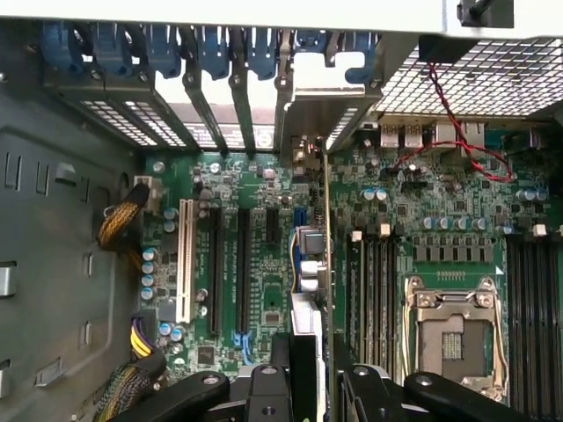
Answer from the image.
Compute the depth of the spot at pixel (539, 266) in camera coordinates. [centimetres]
26 cm.
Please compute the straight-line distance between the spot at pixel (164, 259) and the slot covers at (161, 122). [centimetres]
10 cm.
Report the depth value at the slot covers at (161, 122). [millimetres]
197 mm.
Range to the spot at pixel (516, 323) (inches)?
10 in.
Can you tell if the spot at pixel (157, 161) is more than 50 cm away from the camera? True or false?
False.
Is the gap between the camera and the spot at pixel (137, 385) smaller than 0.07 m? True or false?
False.
